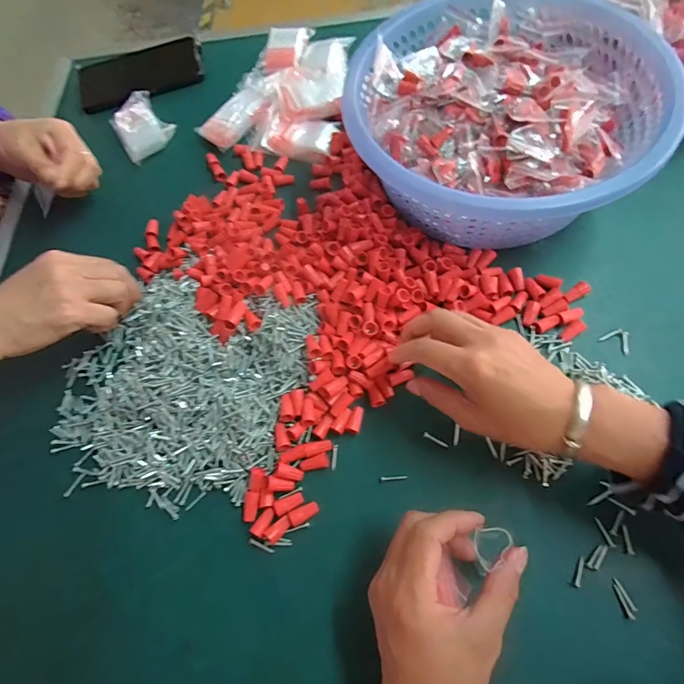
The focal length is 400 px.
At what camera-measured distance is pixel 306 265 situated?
0.383 meters

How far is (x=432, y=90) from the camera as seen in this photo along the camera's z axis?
0.378m

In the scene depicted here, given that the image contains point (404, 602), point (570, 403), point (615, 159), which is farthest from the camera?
point (615, 159)

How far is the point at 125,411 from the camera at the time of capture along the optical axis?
357 millimetres

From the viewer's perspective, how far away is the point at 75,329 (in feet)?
1.117

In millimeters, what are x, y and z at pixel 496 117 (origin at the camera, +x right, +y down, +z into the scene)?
(140, -203, 366)

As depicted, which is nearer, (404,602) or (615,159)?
(404,602)

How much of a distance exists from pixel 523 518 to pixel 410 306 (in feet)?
0.632

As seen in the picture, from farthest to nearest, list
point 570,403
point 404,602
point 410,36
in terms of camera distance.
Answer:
point 410,36, point 570,403, point 404,602

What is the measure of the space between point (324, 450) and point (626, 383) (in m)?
0.258

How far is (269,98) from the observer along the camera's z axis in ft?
1.591

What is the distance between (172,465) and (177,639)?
0.126 m

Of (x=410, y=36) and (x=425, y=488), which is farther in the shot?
(x=410, y=36)

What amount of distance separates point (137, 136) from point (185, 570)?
48.7 cm

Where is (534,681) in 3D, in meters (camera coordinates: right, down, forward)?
(0.130, 0.229, 0.273)

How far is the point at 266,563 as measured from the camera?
312 mm

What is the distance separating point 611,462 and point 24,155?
1.901 ft

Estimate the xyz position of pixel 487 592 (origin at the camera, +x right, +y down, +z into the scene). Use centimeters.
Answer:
(8.7, 15.1, 24.3)

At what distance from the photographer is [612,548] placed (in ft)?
0.963

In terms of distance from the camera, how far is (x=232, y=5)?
1.871 m

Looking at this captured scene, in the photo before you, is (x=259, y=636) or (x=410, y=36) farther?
(x=410, y=36)

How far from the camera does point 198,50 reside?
0.552 metres

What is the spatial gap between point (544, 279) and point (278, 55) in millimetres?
435
